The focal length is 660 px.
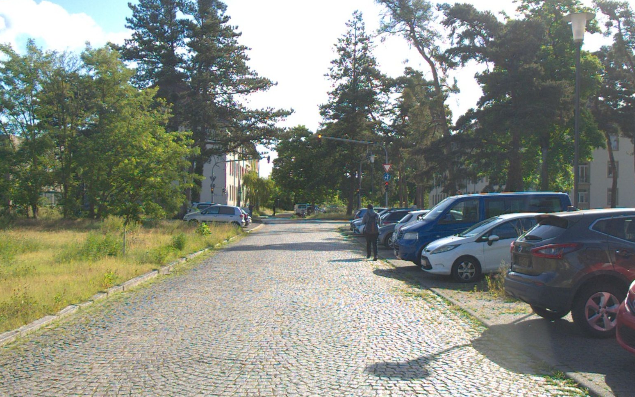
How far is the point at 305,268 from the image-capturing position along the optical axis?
16.7 m

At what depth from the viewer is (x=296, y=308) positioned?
10.0m

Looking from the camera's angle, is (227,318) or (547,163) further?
(547,163)

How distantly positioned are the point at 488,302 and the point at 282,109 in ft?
171

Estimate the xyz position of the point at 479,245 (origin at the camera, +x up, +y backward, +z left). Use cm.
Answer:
(-100, -1476, -362)

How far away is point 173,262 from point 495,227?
8465 millimetres

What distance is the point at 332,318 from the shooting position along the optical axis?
361 inches

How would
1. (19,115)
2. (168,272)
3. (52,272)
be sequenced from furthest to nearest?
(19,115), (168,272), (52,272)

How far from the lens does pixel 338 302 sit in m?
10.7

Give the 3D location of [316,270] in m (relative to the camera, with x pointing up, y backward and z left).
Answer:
(-1.69, -16.38, 0.03)

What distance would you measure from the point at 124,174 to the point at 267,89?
27946 millimetres

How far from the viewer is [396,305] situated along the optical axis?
10723mm

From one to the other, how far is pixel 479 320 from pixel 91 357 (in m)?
5.50

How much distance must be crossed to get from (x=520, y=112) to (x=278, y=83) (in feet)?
93.0

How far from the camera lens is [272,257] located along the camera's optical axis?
1978 cm

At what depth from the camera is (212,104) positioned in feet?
194

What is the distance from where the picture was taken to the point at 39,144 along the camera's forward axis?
35442 mm

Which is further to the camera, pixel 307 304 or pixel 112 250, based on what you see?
pixel 112 250

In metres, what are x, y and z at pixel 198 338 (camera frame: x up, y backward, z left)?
(-1.55, -7.65, 1.38)

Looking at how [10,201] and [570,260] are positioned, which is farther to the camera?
[10,201]

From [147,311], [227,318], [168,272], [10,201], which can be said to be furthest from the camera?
[10,201]

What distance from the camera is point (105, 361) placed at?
6.55 m

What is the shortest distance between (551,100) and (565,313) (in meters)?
33.9
